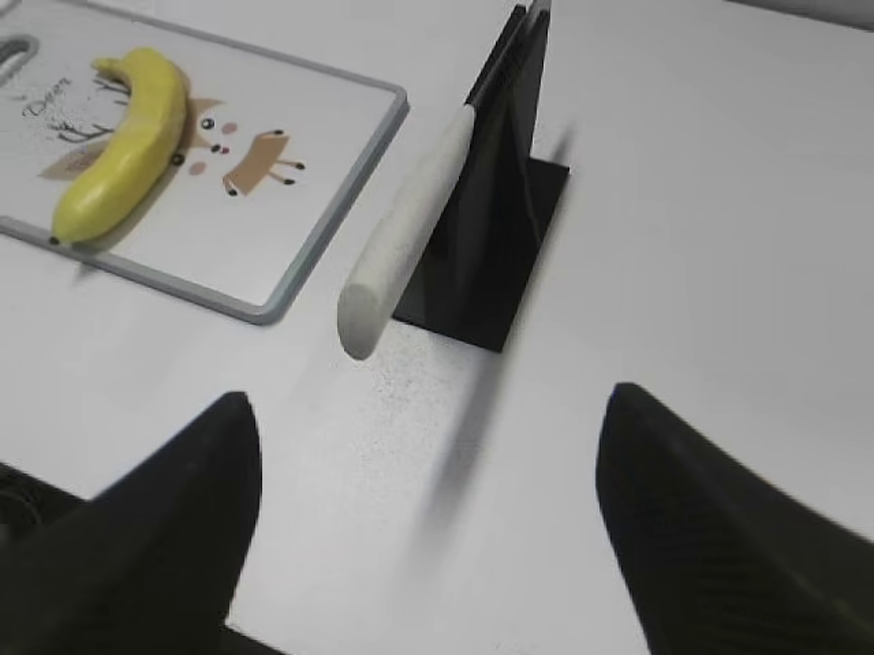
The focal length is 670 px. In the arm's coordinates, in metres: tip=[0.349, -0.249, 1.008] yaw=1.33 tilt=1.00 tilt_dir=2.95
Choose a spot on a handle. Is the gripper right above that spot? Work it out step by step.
Handle: pixel (377, 280)
Spot straight below the gripper: (461, 623)
Offset right in the picture: about -0.025 m
Offset up in the picture: about 0.096 m
Picture right, in the arm's axes = (cos(yaw), sin(yaw)) = (cos(1.33), sin(1.33)) = (0.238, 0.971)
Picture up, in the arm's axes = (-sin(yaw), cos(yaw)) = (-0.971, 0.238)
Move = offset right * picture right + offset up * picture up = -0.025 * (0.238, 0.971) + 0.096 * (-0.971, 0.238) = (-0.099, -0.001) m
Target = tip + move = (0.349, -0.249) + (-0.099, -0.001) = (0.250, -0.250) m
Distance to move = sqrt((-0.099)^2 + (-0.001)^2) = 0.099 m
Lined up (within 0.02 m)? 0.099 >= 0.02, so no
